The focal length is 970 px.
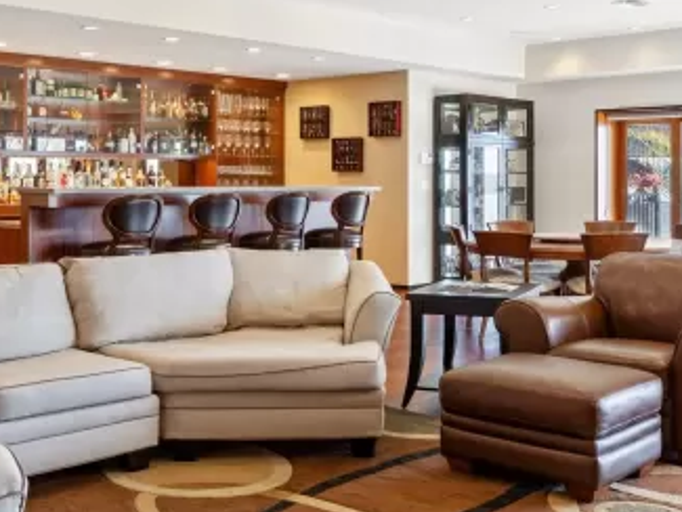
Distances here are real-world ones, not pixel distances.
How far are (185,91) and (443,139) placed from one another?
117 inches

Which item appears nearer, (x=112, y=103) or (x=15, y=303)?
(x=15, y=303)

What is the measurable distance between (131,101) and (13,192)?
5.45ft

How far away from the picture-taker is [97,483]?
3.94 m

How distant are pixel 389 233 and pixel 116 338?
6389 millimetres

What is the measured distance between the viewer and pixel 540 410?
3.62 meters

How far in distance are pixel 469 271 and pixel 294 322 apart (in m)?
3.13

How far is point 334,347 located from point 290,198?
4.01 meters

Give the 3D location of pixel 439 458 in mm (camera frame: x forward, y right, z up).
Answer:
(4159, 427, -861)

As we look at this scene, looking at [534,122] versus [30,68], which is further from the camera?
[534,122]

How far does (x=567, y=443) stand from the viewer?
356 centimetres

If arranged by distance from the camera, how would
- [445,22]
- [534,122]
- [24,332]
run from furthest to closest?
[534,122]
[445,22]
[24,332]

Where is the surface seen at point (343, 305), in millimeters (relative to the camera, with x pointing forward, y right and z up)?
(4845, 17, -242)

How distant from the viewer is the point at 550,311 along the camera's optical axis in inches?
174

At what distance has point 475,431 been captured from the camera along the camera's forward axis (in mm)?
3846

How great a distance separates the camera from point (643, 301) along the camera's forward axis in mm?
4570

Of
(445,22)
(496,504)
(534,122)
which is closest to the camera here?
(496,504)

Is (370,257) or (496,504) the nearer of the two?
(496,504)

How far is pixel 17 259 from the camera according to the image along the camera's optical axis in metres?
8.38

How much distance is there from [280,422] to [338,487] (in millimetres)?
447

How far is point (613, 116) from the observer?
36.0ft

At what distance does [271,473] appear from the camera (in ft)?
13.1

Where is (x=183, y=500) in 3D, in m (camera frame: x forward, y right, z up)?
(3.69, -0.57, -0.90)
